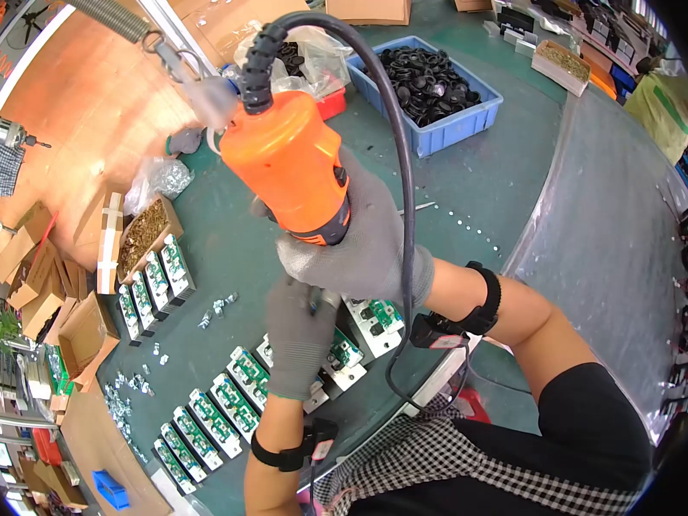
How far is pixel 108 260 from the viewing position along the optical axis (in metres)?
0.437

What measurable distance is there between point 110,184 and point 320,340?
775 mm

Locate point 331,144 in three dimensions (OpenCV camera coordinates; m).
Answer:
(-0.004, -0.044, 0.095)

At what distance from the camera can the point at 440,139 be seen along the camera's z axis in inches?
15.87

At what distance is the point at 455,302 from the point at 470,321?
33mm

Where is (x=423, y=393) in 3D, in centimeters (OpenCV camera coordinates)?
(13.1, 21.7, 37.3)

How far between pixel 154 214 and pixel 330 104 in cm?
48.8

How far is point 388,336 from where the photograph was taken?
34.0 centimetres

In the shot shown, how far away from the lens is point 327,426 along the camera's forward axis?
0.285m

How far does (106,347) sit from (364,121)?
2.654 feet

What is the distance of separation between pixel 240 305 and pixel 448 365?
0.363 meters

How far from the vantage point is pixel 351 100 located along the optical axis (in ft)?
1.697

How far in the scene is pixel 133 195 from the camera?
46.4 cm

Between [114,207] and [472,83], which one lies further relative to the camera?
[114,207]

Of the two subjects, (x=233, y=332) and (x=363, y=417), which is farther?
(x=233, y=332)

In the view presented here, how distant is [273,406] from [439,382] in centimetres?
27.0

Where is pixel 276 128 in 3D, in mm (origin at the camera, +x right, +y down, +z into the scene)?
(-23, -44, 81)

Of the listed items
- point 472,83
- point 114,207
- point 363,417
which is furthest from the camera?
point 114,207

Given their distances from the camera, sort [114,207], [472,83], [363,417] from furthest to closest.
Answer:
[114,207] > [472,83] > [363,417]

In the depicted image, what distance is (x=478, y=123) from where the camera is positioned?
0.405 metres

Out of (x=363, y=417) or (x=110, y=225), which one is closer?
(x=363, y=417)

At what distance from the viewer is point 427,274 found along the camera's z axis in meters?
0.187

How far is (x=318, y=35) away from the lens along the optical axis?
42.5 centimetres
